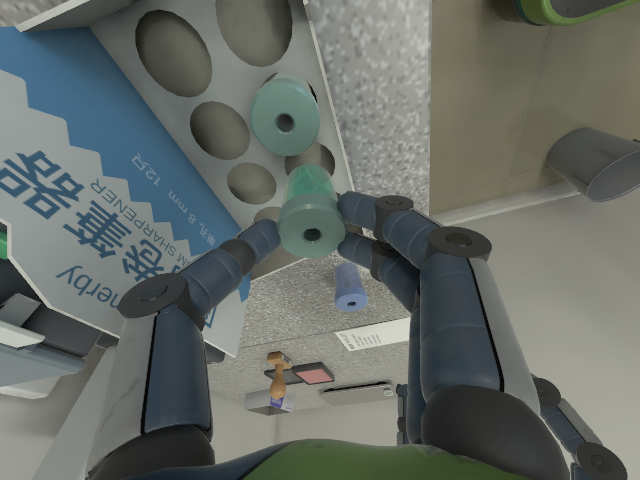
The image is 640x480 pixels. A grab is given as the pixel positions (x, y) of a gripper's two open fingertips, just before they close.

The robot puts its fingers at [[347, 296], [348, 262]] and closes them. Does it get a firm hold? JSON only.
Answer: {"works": true}

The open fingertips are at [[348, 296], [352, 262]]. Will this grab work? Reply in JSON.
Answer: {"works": true}

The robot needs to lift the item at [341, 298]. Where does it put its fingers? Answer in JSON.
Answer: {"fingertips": [[324, 284], [372, 277]]}

